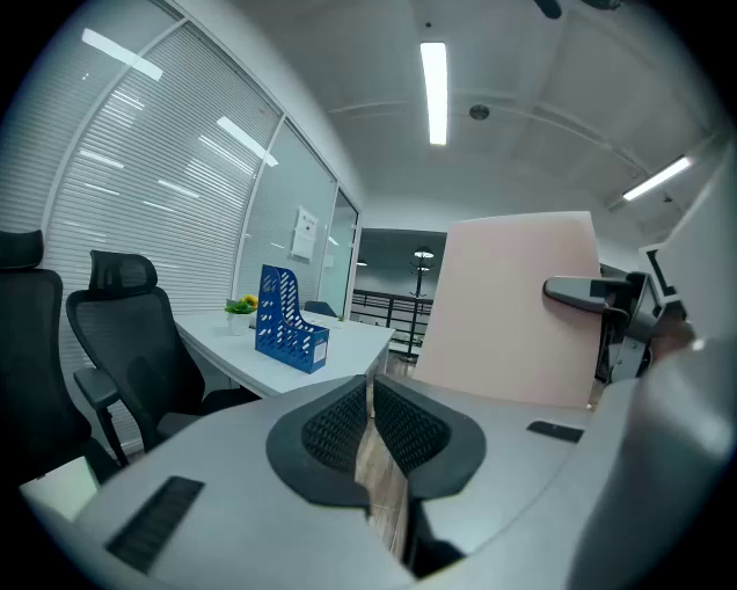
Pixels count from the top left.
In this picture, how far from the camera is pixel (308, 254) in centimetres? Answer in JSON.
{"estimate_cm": 174.4}
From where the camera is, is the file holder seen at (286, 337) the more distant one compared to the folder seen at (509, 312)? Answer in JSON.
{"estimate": true}
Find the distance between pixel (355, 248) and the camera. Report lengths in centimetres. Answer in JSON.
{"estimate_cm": 292.9}
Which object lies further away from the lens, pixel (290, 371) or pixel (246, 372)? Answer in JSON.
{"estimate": "pixel (290, 371)"}
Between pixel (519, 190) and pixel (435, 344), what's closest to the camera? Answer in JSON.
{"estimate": "pixel (435, 344)"}
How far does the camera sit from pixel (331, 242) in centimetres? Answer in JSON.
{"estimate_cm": 228.5}
